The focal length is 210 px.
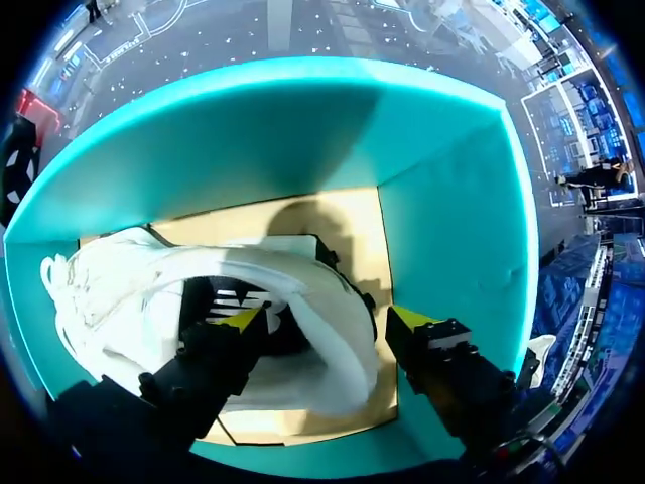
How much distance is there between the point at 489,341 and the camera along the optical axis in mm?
73

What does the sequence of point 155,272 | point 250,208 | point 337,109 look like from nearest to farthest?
point 337,109 < point 155,272 < point 250,208

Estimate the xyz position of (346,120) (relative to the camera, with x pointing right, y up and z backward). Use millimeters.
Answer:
(6, 35, -61)

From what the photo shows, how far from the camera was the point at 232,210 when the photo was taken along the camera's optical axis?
159 mm

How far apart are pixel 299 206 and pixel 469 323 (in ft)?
0.47

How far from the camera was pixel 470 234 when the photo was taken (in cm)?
8.6

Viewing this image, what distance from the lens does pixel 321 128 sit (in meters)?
0.06

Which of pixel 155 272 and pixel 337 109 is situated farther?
pixel 155 272

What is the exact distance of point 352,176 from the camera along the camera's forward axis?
135mm

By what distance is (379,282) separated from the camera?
0.593 ft

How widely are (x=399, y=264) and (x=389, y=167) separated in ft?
0.26

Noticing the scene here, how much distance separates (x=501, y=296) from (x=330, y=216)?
13.5 centimetres

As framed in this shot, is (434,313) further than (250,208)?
No

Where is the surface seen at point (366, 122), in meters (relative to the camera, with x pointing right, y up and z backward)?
(0.013, 0.036, -0.063)

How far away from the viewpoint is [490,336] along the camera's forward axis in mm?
73

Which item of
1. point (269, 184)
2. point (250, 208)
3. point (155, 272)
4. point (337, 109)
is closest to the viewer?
point (337, 109)

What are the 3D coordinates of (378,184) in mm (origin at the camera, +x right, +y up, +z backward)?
(41, 39, -167)

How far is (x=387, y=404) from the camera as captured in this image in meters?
0.18

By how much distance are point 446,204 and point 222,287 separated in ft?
0.45

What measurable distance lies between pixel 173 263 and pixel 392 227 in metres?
0.15

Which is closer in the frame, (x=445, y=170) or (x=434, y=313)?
(x=445, y=170)

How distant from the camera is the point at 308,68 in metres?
0.04

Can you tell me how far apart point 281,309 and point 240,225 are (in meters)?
0.08
